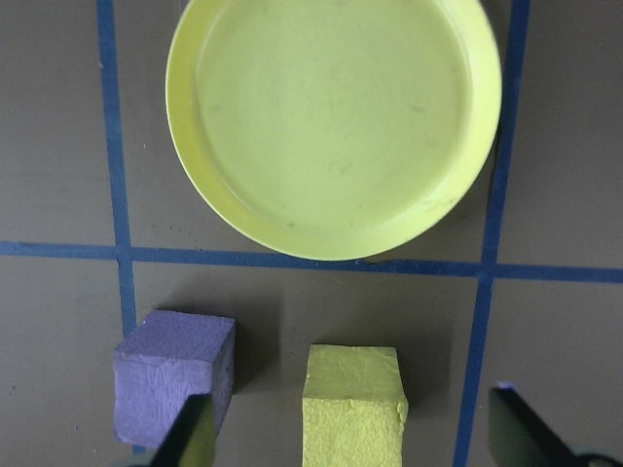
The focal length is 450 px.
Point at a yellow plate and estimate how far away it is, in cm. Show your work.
Position in the image: (334, 122)
Opposite edges: (170, 129), (494, 129)
Span in pixels = 494 − 170 = 324 px
True span ≈ 18.2 cm
Distance = focal length × true span ÷ span in pixels = 450 × 18.2 ÷ 324 = 25.3 cm
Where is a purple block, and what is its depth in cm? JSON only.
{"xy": [176, 357], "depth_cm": 25.2}
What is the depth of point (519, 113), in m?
0.26
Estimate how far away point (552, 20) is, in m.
0.25
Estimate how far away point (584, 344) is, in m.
0.30
